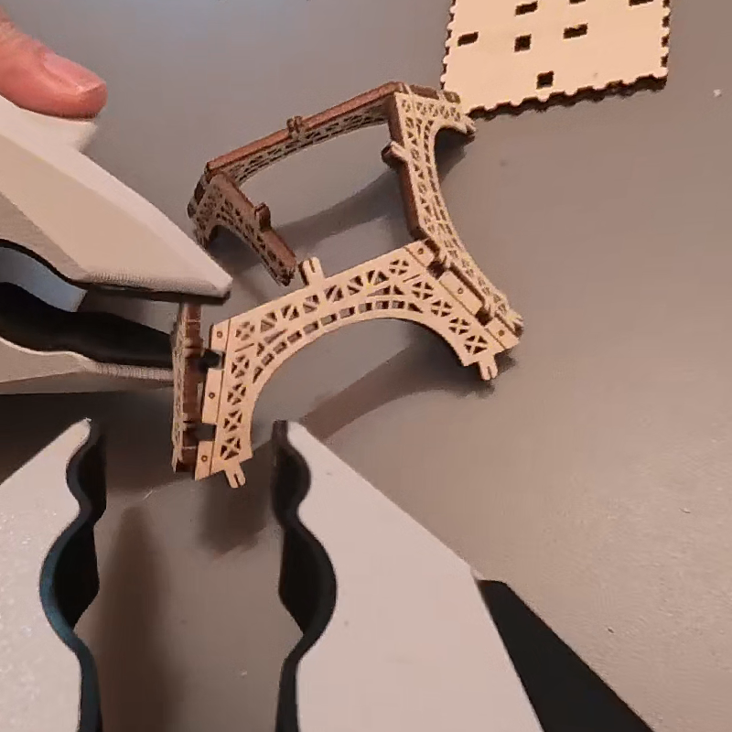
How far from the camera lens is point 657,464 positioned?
0.481 feet

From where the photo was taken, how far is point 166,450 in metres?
0.17

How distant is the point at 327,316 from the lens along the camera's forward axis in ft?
0.47

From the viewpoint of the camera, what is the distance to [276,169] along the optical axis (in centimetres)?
20.7

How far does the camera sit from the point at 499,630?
8.7 cm

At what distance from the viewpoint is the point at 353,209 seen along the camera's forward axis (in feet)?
0.63

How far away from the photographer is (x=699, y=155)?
0.18 metres

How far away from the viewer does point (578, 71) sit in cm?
19.3
